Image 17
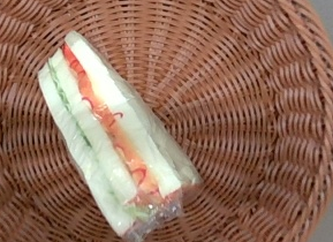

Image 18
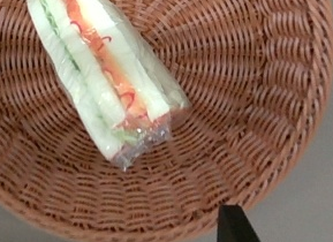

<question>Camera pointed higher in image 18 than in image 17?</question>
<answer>no</answer>
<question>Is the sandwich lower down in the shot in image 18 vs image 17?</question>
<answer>no</answer>
